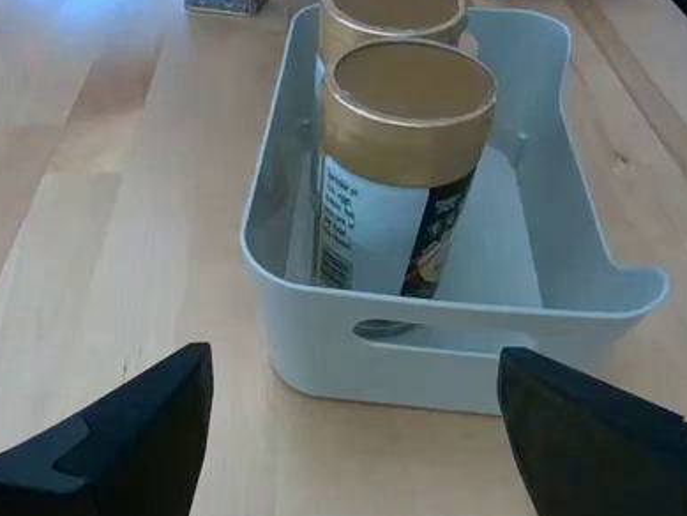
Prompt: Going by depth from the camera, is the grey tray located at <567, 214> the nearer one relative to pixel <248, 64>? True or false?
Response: True

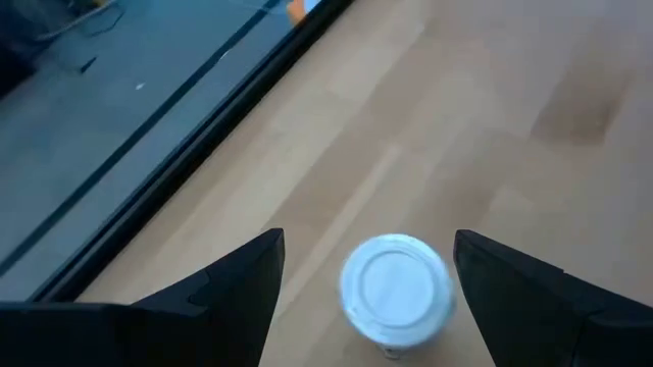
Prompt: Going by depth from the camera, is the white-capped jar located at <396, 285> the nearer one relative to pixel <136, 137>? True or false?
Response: True

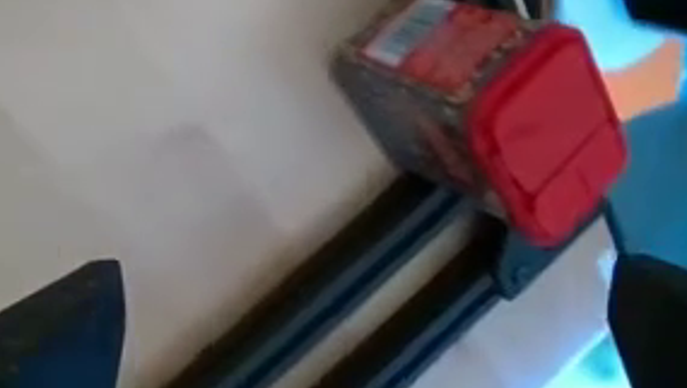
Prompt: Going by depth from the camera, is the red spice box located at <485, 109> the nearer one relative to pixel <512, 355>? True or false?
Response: True

